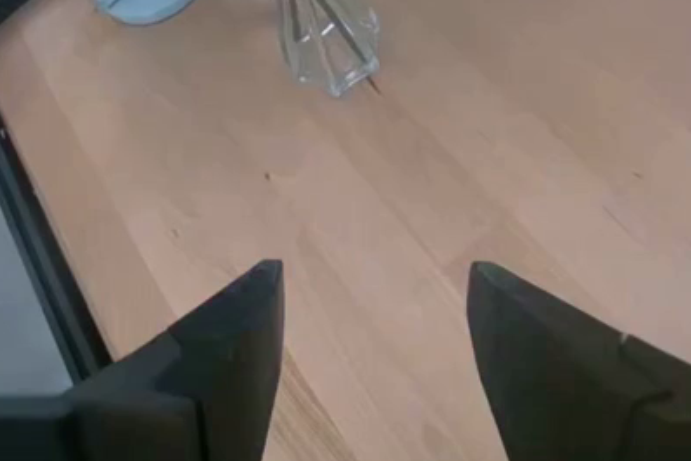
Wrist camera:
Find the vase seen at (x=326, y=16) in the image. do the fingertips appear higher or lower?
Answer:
lower
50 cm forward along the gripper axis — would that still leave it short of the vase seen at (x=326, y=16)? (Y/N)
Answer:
N
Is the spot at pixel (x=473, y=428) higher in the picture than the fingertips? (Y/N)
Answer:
N
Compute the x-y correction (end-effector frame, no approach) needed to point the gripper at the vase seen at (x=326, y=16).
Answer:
left 0.7 cm, then up 3.8 cm
